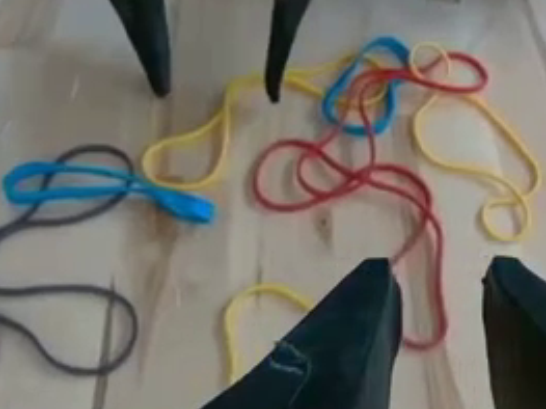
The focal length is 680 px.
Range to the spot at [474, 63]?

approximately 36.6 cm

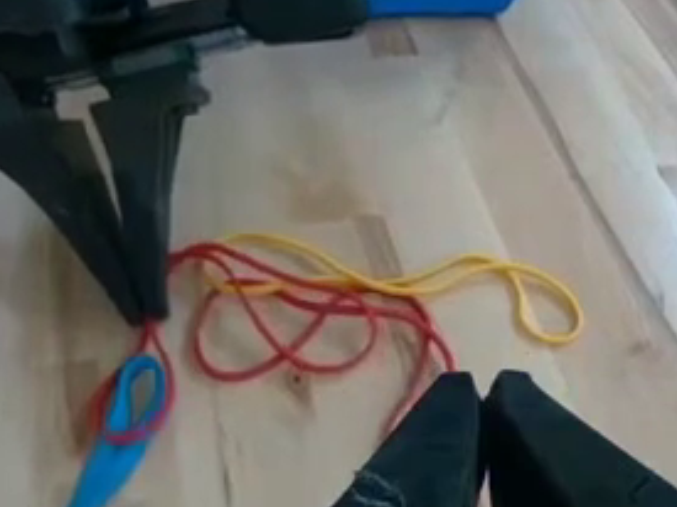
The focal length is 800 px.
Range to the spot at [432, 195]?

approximately 32.6 cm

